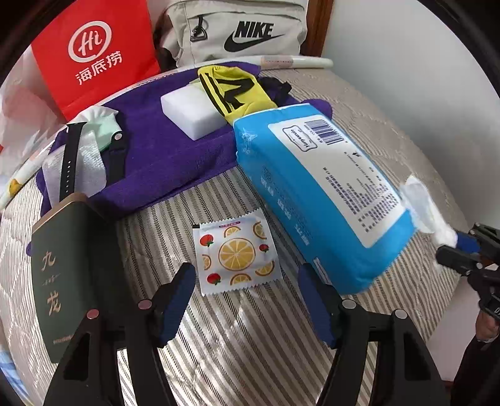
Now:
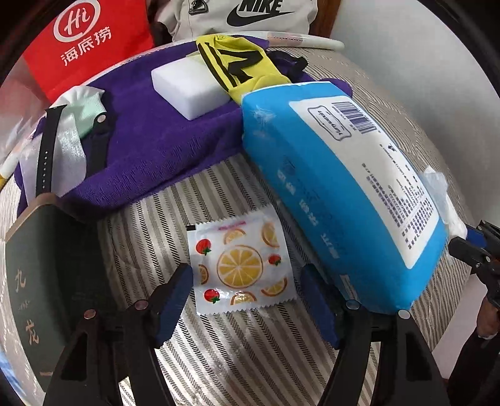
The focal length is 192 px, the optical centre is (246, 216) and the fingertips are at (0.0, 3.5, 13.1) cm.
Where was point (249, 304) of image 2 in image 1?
[245, 283]
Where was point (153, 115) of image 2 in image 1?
[162, 136]
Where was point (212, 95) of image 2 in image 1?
[212, 119]
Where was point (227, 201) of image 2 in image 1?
[225, 205]
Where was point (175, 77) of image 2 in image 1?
[181, 103]
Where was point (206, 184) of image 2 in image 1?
[208, 192]
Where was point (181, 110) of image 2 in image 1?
[186, 132]
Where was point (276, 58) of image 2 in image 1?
[266, 83]
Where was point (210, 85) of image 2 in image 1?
[210, 110]
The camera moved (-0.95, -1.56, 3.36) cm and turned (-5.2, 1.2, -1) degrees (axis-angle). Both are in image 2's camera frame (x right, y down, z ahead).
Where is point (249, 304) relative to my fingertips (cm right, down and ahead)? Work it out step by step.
Same point in image 1: (245, 283)
Lens distortion: too large to triangulate
Depth ~ 11.4 cm
Right of the camera ~ 0.1 cm
Down from the camera ~ 5.7 cm
Offset = (right, down, depth) - fingertips = (0.1, 5.7, 11.4) - (0.0, 3.5, 13.1) = (0.1, 2.2, -1.7) cm
If I closed now, would that point be between the fingertips? maybe
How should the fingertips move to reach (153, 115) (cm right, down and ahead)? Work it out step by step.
Same point in image 1: (162, 136)
Lens distortion: too large to triangulate
Depth ~ 16.1 cm
Right of the camera ~ -9.7 cm
Down from the camera ~ -10.4 cm
Offset = (right, down, depth) - fingertips = (-9.7, -10.4, 16.1) - (0.0, 3.5, 13.1) = (-9.7, -13.9, 3.0) cm
If I closed now, would that point be between the fingertips? no
